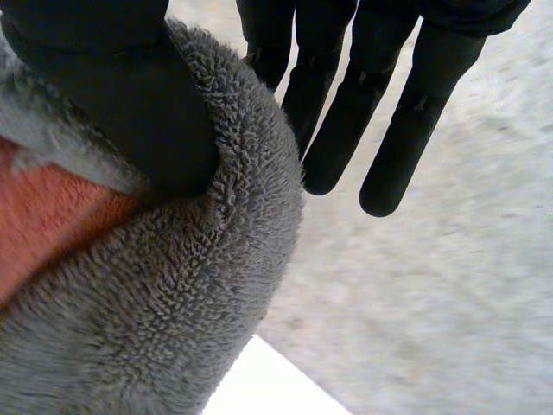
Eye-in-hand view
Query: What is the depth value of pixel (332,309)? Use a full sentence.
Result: Pixel (332,309) appears at a camera distance of 64.3 cm.
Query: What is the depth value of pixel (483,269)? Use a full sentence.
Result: Pixel (483,269) appears at a camera distance of 56.7 cm.
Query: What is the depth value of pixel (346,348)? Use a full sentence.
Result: Pixel (346,348) appears at a camera distance of 63.2 cm.
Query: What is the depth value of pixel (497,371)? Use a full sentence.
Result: Pixel (497,371) appears at a camera distance of 55.6 cm.
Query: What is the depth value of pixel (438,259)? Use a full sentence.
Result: Pixel (438,259) appears at a camera distance of 58.9 cm.
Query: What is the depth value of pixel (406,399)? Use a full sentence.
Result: Pixel (406,399) appears at a camera distance of 59.7 cm.
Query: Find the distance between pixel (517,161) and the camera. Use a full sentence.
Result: Pixel (517,161) sits 55.6 cm from the camera.
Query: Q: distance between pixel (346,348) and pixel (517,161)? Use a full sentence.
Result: Measured in 3D, the distance from pixel (346,348) to pixel (517,161) is 43.8 cm.
